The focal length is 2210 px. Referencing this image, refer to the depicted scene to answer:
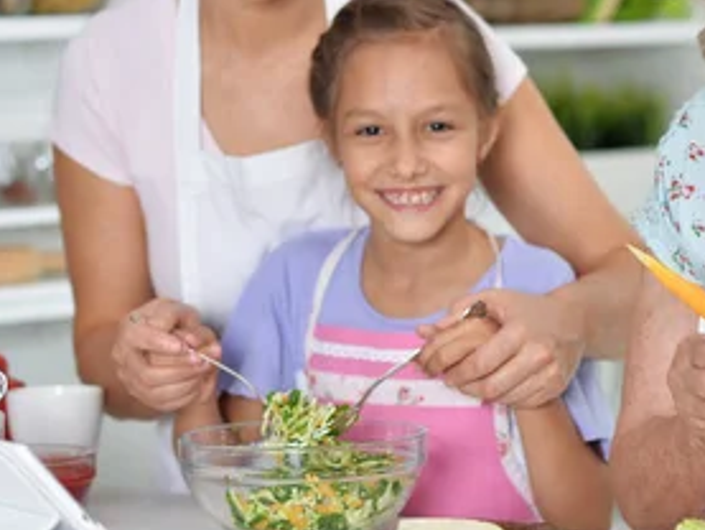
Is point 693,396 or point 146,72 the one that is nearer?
point 693,396

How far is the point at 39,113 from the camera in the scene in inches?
157

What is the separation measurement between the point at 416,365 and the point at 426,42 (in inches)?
14.6

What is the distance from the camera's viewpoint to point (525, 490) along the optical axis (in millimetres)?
2487

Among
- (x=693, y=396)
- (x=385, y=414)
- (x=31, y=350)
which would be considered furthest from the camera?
(x=31, y=350)

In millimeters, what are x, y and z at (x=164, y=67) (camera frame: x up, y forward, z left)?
(240, 2703, 229)

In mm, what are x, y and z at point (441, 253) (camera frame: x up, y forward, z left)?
(13, 2586, -104)

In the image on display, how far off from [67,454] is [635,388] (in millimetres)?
591

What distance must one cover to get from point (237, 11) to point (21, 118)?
53.1 inches

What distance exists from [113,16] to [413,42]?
1.49 ft

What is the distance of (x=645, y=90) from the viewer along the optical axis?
4418 mm

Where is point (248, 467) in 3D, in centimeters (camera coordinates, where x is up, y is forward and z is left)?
(-19, 207, 10)

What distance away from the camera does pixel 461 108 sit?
8.25ft

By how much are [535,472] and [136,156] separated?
2.07 ft

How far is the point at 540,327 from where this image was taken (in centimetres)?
234

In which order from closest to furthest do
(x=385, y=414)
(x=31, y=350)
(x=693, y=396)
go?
(x=693, y=396), (x=385, y=414), (x=31, y=350)

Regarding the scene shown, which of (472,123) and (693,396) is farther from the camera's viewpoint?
(472,123)

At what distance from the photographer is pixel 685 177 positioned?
2.18 meters

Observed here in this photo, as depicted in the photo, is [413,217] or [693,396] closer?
[693,396]

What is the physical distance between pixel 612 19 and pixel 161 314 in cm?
204

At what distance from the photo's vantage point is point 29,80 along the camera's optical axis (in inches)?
158

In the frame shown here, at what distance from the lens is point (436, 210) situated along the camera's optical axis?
8.22 ft

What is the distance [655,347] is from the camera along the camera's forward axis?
215 centimetres
